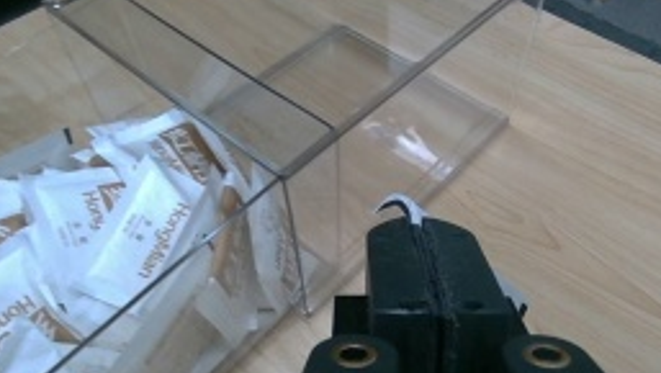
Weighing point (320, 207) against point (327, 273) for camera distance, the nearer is point (320, 207).
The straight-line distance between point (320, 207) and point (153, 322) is 7.8 cm.
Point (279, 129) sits 22.1 cm from the camera.
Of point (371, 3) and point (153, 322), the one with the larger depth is point (371, 3).
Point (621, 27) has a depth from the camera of 135.6 cm.
